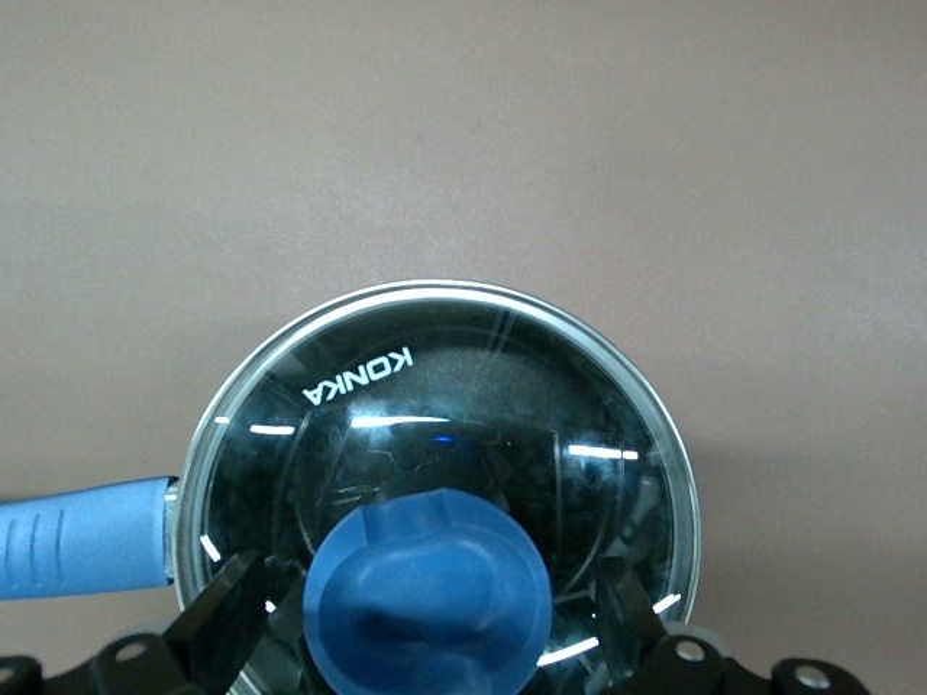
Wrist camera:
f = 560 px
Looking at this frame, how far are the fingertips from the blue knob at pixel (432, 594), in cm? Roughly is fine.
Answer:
Approximately 3 cm.
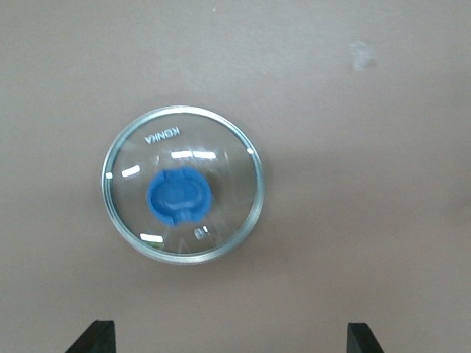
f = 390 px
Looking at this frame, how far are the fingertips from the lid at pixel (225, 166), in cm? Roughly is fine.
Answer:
Approximately 27 cm.
